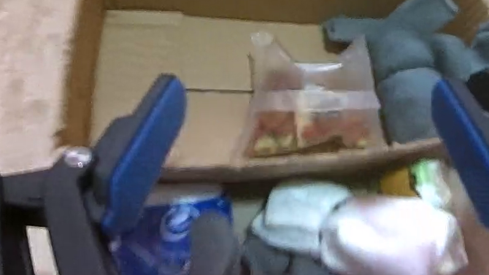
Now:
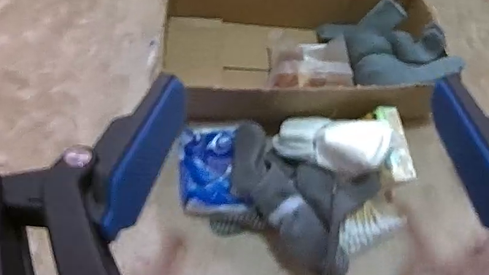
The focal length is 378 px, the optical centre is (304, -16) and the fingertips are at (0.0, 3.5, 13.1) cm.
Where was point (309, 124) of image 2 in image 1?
[312, 202]
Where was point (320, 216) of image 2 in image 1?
out of view
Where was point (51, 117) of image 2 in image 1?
out of view
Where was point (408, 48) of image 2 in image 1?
[458, 61]
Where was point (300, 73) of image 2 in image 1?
[299, 111]
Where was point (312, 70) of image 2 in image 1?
[317, 109]
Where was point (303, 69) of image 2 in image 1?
[303, 104]
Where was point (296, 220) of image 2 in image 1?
out of view
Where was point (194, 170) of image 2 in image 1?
[134, 266]
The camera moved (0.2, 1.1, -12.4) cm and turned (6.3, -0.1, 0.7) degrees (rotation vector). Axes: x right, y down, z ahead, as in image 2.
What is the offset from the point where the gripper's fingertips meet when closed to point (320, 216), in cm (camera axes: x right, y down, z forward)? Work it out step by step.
In image 1: out of view, so can't triangulate
Depth by eye ≈ 21.1 cm
Right of the camera ≈ 1.0 cm
Down from the camera ≈ 15.0 cm
Offset = (right, down, depth) - fingertips = (1.0, 15.0, 21.1) - (0.0, 3.5, 13.1) = (1.0, 11.5, 8.0) cm
Is that point where the fingertips would close? no
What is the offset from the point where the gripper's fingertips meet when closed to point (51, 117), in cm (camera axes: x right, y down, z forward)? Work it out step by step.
In image 1: out of view, so can't triangulate
Depth by eye ≈ 23.6 cm
Right of the camera ≈ -20.1 cm
Down from the camera ≈ 10.6 cm
Offset = (right, down, depth) - fingertips = (-20.1, 10.6, 23.6) - (0.0, 3.5, 13.1) = (-20.1, 7.1, 10.5) cm
Is that point where the fingertips would close? no
